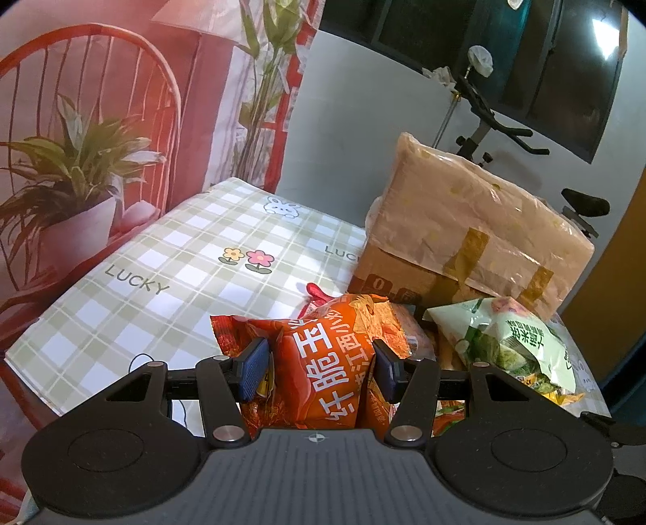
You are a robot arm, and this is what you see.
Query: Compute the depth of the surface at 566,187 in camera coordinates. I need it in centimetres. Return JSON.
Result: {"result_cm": 104.2}
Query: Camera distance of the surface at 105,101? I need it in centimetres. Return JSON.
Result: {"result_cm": 26.3}
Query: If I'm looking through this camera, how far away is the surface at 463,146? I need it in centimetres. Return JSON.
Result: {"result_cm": 125.3}
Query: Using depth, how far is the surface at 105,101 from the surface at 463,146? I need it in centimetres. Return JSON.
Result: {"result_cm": 144.7}
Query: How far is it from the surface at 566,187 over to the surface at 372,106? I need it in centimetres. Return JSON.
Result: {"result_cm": 103.6}
